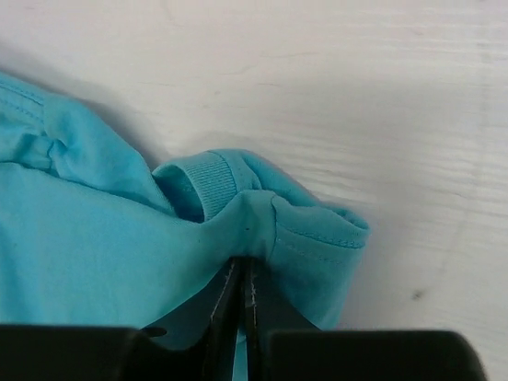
<question>how far are the fingertips from the teal cloth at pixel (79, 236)? Tell me briefly.</question>
<answer>It's 8.3 centimetres.</answer>
